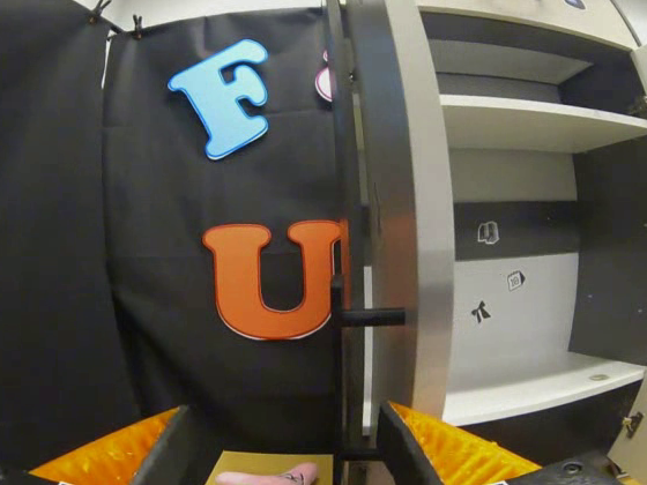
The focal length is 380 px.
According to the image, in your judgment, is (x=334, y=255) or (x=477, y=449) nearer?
(x=477, y=449)

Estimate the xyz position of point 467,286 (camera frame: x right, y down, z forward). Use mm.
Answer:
(263, 90, 635)

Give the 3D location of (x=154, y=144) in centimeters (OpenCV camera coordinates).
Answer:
(-39.0, -26.3, 77.2)

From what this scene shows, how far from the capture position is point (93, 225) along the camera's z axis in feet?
2.21

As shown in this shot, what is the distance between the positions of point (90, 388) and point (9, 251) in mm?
357

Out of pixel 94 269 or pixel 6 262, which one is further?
pixel 94 269

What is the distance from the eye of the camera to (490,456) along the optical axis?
9.1 centimetres

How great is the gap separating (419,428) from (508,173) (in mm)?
631

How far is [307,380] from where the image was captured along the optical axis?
790 mm

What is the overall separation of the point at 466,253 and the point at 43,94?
900 mm

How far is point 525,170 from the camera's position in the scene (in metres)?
0.62

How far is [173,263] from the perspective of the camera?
2.518 feet

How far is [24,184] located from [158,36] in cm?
59.0

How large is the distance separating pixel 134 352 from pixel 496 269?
805 mm

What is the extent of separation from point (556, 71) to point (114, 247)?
39.57 inches

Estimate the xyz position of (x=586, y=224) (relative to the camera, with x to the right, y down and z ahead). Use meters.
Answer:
(0.518, -0.044, 0.594)

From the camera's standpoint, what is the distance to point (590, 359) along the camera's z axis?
546 mm

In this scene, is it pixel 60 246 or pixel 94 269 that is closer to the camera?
pixel 60 246

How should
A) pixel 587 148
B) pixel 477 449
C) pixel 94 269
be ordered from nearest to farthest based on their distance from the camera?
pixel 477 449
pixel 587 148
pixel 94 269

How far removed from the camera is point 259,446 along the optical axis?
789mm

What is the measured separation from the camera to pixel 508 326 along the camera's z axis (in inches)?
25.09

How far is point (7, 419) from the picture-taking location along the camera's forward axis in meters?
0.39

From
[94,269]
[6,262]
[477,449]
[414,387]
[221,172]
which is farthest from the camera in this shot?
[221,172]
